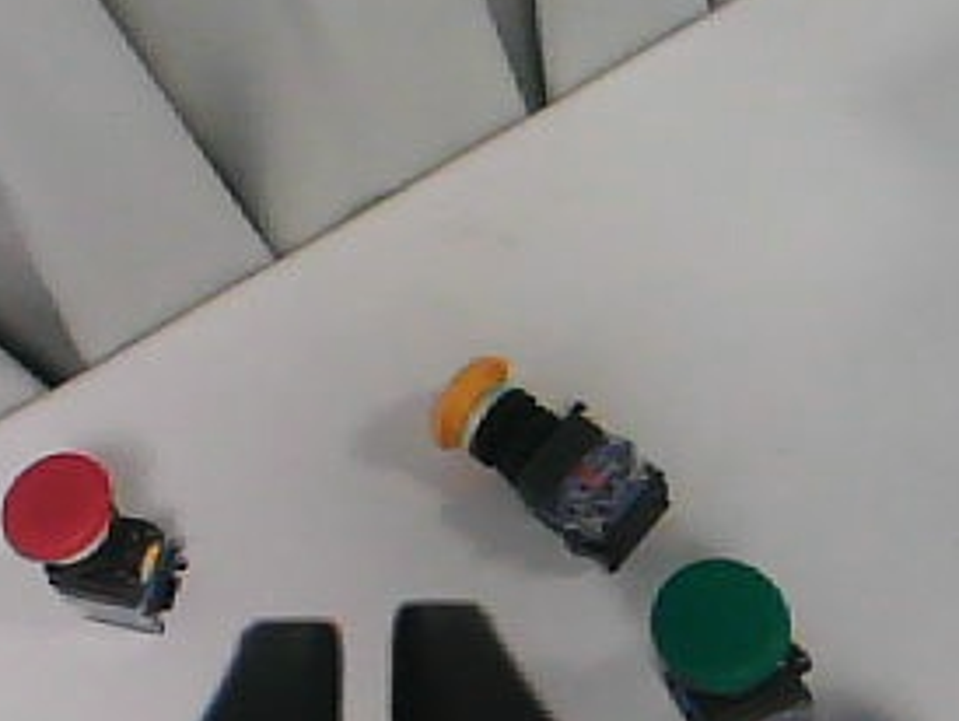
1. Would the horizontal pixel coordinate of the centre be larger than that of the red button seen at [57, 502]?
yes
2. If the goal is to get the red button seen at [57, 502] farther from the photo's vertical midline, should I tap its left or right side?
right
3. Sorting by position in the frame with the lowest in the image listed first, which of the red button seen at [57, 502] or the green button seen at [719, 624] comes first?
the green button
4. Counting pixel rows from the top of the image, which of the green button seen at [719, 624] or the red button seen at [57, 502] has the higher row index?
the green button
